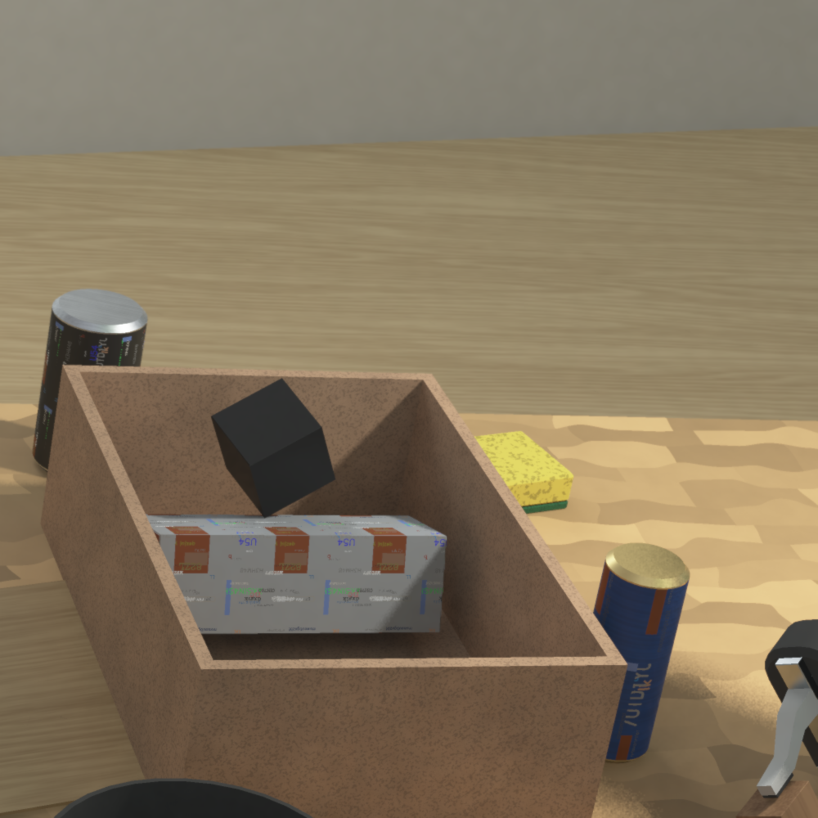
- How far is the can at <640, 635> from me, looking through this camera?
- The depth is 1.91 meters.
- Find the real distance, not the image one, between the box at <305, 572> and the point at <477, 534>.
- Approximately 0.12 meters.
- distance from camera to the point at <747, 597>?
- 2.19 meters from the camera.
